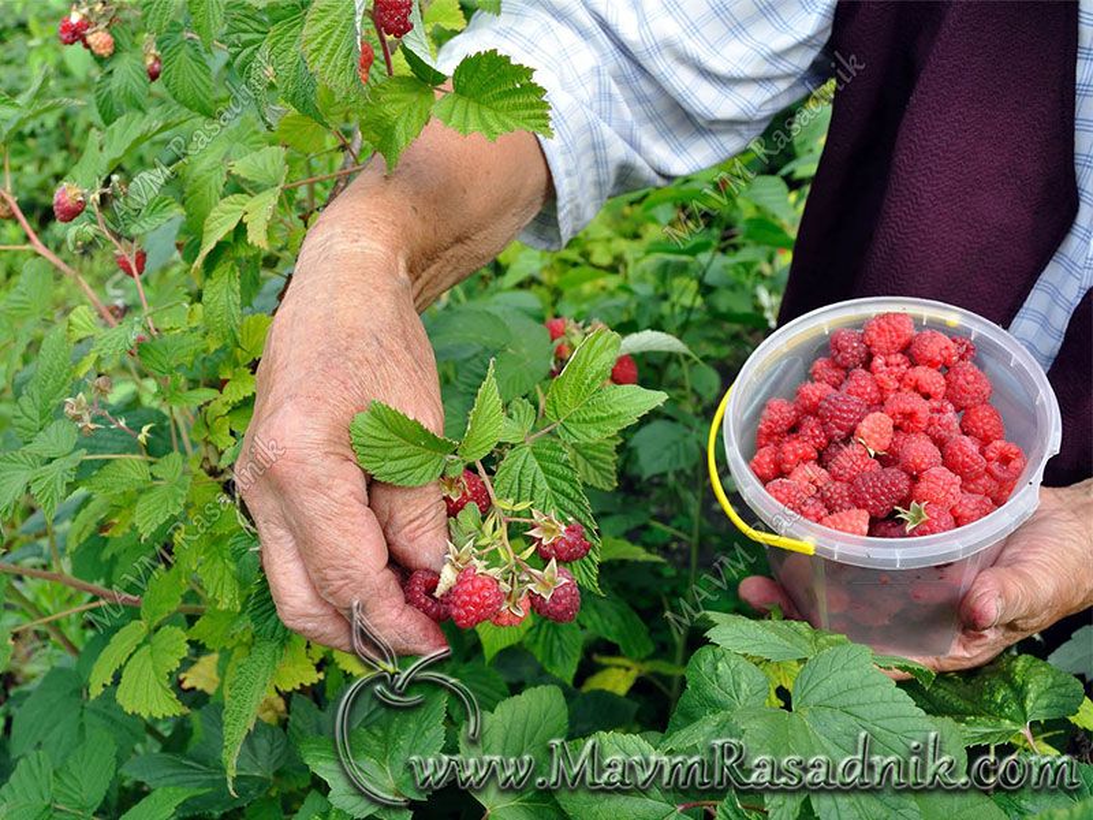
object width the pile of raspberries - 10.2 cm
the pile of raspberries @ (x=888, y=436) to the yellow bucket handle @ (x=724, y=498) straight line - 7.2 cm
